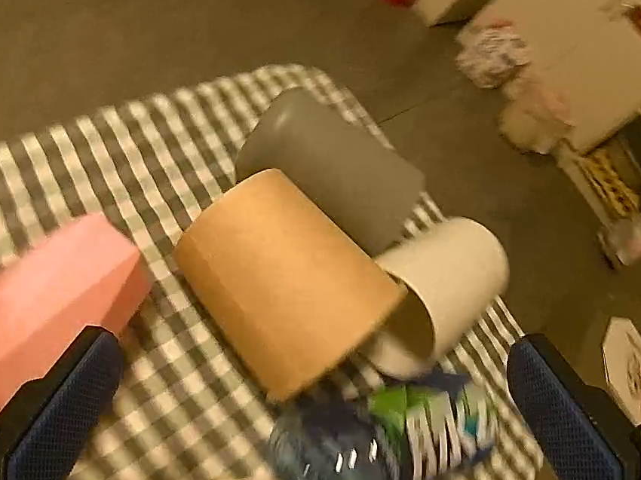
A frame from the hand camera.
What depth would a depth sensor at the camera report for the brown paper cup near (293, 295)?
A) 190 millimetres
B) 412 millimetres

A) 190 millimetres

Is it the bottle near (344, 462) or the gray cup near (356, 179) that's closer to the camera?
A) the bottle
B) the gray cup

A) the bottle

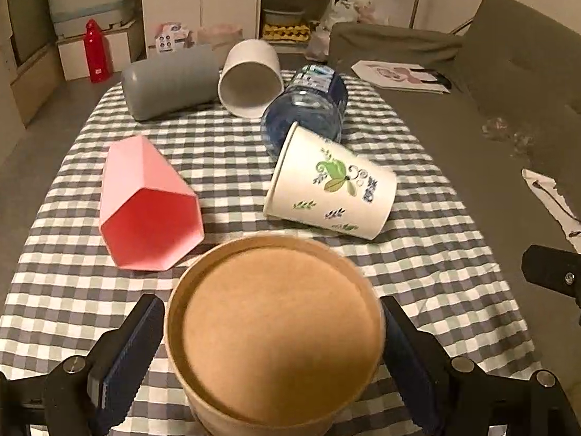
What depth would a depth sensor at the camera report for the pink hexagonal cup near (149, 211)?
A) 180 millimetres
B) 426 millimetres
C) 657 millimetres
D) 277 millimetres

A) 180 millimetres

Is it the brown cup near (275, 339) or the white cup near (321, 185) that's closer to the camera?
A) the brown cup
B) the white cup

A) the brown cup

